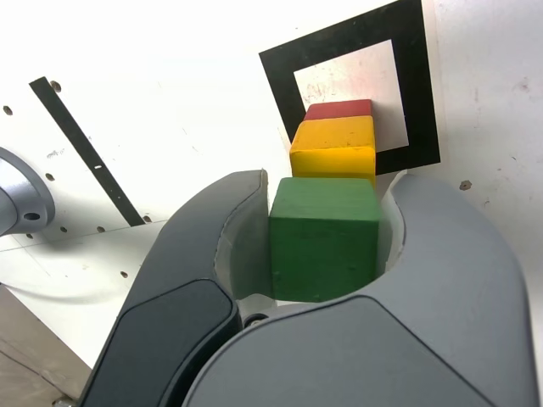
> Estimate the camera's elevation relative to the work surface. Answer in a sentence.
The camera is at 22.5 cm.
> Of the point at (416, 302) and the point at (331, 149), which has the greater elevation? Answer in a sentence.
The point at (416, 302) is higher.
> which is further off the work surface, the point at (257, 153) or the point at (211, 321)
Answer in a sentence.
The point at (211, 321) is higher.
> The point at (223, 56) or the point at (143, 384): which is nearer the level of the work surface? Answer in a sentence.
The point at (223, 56) is lower.
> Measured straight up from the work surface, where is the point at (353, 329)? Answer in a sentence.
It's 18.8 cm up.
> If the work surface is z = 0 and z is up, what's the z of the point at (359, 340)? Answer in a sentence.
It's 19.0 cm up.
